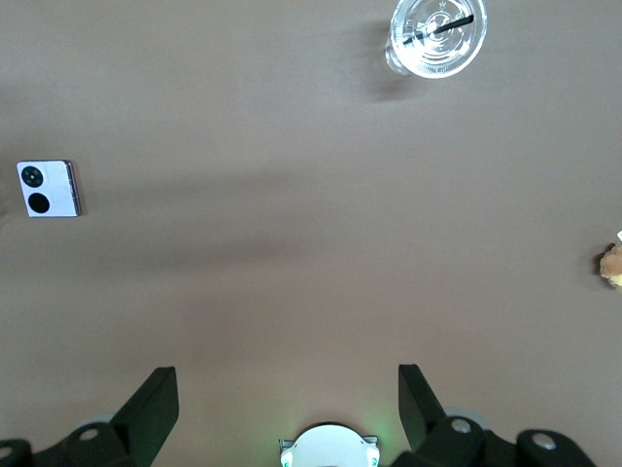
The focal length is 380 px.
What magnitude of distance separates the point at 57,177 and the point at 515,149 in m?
0.682

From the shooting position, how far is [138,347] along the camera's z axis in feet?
2.160

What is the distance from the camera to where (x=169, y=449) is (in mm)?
726

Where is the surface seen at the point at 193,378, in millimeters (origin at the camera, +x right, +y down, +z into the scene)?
(-216, 260, 677)

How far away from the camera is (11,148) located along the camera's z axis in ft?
1.833

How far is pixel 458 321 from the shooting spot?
2.094ft

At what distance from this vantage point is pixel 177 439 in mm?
718

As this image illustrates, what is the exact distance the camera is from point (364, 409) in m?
0.693

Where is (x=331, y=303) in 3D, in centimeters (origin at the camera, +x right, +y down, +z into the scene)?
(3.1, 11.4, 62.9)

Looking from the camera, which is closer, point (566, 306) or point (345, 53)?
point (345, 53)

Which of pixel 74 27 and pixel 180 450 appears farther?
pixel 180 450

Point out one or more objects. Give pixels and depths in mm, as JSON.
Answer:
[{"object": "black straw", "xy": [462, 22], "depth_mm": 361}]

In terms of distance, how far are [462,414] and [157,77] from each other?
76.7cm

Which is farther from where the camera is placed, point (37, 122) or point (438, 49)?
point (37, 122)

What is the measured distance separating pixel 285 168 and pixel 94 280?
1.216ft

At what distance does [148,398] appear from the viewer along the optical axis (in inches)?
4.86

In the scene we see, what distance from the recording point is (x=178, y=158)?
22.07 inches

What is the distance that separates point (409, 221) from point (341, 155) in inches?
5.83
